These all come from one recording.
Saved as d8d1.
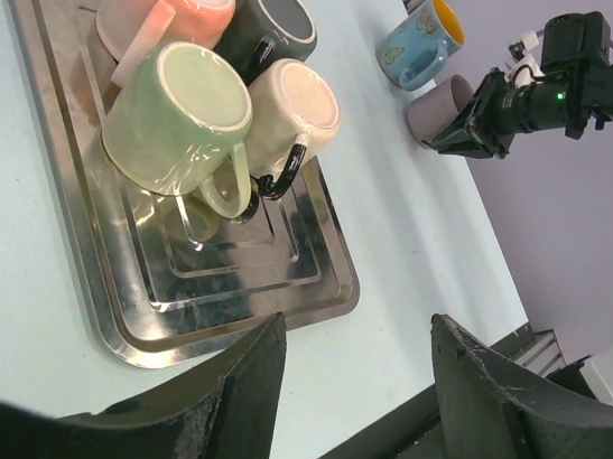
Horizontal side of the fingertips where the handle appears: left
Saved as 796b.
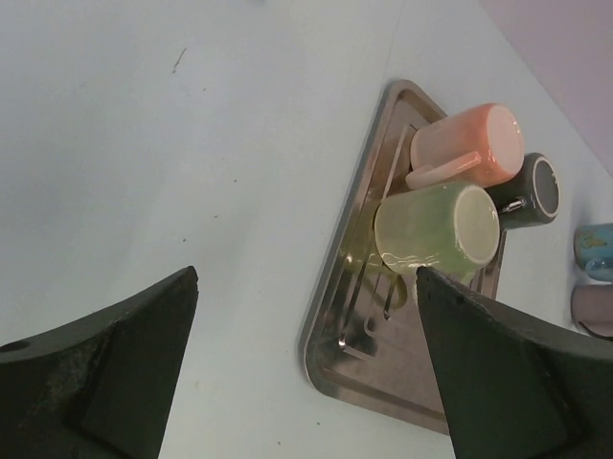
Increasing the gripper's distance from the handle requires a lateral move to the left.
